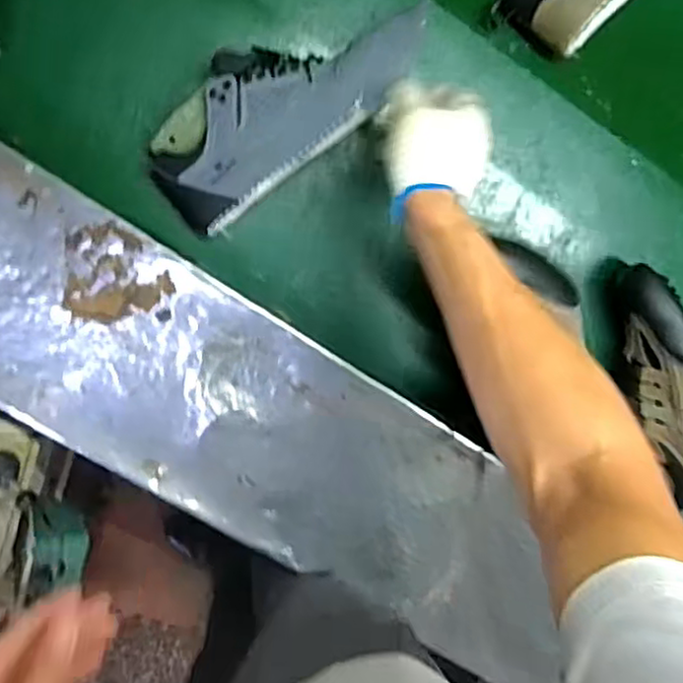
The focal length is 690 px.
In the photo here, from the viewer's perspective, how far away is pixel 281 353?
73.0cm

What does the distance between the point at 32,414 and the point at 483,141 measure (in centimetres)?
52.7

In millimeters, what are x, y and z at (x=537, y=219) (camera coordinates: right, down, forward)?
(223, -141, 770)

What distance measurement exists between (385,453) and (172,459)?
0.740 ft

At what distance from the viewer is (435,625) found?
0.80m

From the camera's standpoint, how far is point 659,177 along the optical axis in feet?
2.51

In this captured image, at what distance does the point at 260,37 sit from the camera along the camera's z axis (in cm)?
71.5

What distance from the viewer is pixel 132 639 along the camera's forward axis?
5.063 ft

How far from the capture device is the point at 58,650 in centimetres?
46.4

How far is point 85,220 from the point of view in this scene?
680 millimetres

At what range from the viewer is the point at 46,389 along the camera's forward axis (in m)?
0.73

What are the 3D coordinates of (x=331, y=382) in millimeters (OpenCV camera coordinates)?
(-10, 41, 735)

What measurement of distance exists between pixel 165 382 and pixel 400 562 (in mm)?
327

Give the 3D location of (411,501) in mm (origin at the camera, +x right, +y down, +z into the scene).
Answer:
(78, 172, 777)

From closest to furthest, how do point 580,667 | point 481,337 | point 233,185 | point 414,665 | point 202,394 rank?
1. point 580,667
2. point 481,337
3. point 414,665
4. point 233,185
5. point 202,394

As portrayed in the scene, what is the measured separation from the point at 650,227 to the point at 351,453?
0.43 meters

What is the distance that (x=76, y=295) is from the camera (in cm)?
70.1

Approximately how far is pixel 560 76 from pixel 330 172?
27.4 centimetres

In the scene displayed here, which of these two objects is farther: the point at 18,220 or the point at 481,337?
the point at 18,220

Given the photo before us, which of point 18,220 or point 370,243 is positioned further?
point 370,243

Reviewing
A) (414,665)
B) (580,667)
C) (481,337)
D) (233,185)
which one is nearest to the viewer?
(580,667)

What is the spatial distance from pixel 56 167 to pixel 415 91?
380mm

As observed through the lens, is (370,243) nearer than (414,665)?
No
